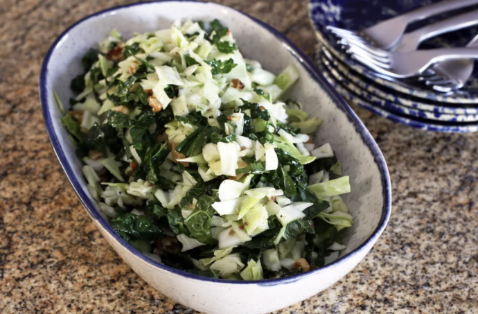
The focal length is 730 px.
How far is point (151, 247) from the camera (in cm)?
56.7
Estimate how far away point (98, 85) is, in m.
0.658
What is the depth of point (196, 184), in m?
0.564
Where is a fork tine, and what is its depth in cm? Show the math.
Pixel: (366, 47)
Endpoints: (342, 39), (387, 55)
Apparent span = √((387 - 342)² + (55 - 39)²) = 48 px
Physical span ≈ 4.5 cm
Depth = focal length × physical span / apparent span = 730 × 4.5 / 48 = 68.4 cm
